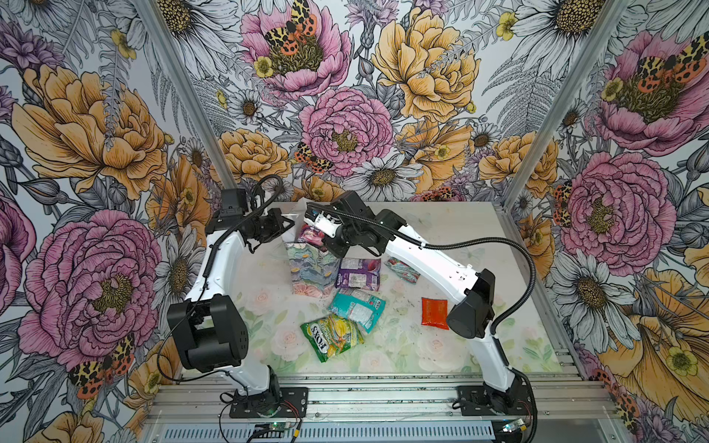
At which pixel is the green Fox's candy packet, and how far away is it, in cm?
(333, 335), 84.1 cm
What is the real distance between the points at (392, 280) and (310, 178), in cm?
54.3
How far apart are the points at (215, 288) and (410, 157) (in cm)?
85.0
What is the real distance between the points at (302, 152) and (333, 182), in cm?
18.1
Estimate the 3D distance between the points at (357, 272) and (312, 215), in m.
0.363
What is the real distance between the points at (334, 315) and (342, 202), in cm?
42.4
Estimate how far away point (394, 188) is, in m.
1.215
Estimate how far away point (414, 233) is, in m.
0.577
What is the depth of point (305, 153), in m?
1.083
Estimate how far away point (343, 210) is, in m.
0.623
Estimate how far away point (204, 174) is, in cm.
100.2
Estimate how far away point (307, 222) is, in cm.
71.1
